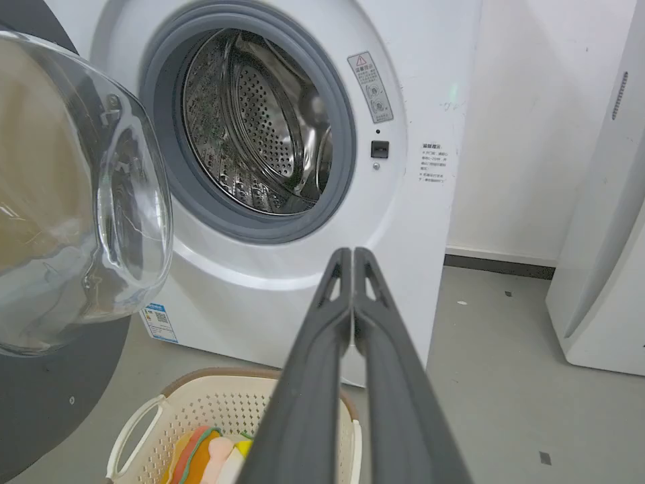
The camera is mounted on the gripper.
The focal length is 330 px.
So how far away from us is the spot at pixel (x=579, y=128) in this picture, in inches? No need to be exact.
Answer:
28 inches from the camera.
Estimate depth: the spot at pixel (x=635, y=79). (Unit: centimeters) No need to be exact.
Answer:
47 centimeters from the camera.
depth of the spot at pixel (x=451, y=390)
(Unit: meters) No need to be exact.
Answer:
That's 0.64 meters.
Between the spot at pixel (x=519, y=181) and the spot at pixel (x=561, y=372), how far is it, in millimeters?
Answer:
462 millimeters
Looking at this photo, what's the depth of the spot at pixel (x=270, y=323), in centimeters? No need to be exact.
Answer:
About 61 centimeters from the camera.
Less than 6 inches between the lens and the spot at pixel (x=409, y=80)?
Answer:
nope
